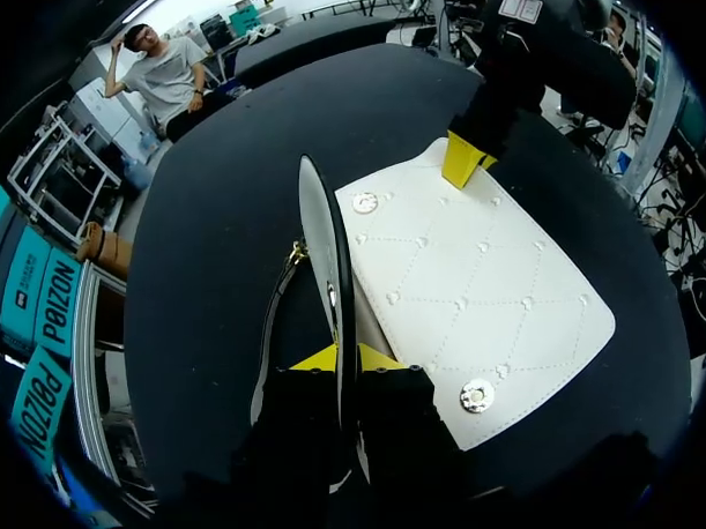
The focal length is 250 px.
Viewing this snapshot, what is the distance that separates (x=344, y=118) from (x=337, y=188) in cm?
13.6

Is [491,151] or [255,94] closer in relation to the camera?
[491,151]

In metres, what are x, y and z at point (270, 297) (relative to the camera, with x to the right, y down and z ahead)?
(-0.071, 0.029, 0.204)

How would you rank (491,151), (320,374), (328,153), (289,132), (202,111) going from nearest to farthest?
(320,374) → (491,151) → (328,153) → (289,132) → (202,111)

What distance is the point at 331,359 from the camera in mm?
101

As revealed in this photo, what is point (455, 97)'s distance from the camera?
0.889 feet

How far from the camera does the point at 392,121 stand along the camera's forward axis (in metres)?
0.269

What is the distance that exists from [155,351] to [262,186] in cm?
24.6

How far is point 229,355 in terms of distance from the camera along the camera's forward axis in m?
0.189

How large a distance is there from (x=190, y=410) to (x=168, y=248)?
0.730 feet

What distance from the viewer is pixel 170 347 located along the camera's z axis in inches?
8.16

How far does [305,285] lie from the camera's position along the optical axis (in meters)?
0.200

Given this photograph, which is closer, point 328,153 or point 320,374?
point 320,374

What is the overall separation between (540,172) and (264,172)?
1.077 feet

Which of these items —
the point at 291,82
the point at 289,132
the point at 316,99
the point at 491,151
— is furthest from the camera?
the point at 291,82

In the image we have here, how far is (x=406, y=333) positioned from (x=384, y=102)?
317mm

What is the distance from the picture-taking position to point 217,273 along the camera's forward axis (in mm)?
231

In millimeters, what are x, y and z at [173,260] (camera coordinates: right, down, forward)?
(-237, -4, 261)

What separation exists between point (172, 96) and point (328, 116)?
1.414m

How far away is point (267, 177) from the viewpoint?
0.275 m

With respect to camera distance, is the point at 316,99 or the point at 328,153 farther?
the point at 316,99

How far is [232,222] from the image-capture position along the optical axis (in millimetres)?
257

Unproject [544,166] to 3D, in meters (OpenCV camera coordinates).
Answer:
(0.215, -0.107, 0.194)
